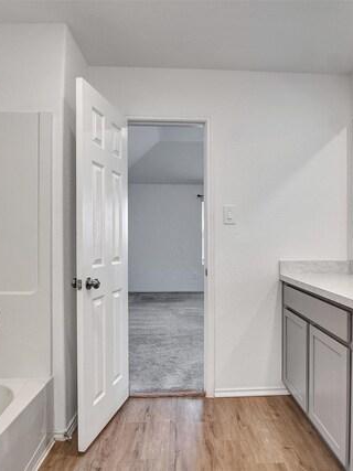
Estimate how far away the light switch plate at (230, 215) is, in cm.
225.2
